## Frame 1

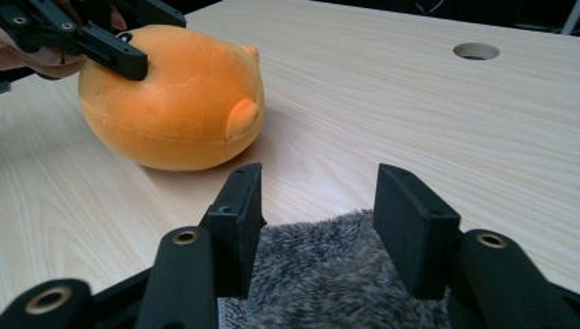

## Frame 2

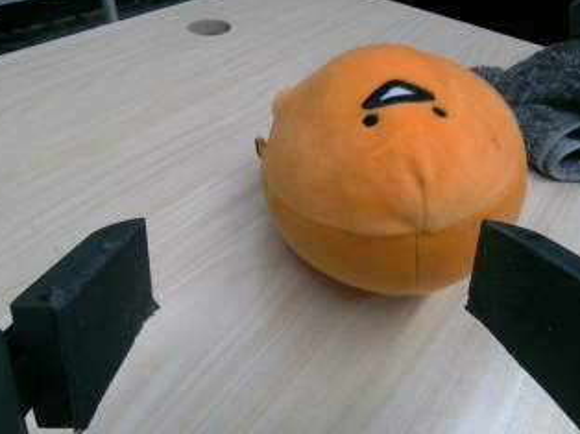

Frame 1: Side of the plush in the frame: left.
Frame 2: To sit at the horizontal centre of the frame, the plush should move left.
